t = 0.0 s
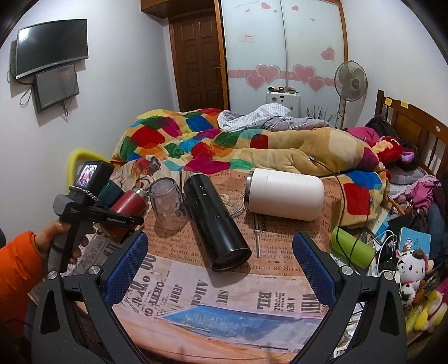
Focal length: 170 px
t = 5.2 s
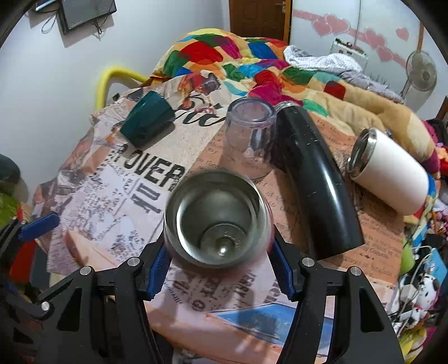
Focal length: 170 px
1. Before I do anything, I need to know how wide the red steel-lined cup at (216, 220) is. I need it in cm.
5.7 centimeters.
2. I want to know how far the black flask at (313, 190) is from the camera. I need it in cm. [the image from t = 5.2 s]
15.2 centimeters.
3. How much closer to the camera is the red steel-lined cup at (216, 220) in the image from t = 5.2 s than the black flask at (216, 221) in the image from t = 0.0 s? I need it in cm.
16.5 centimeters.
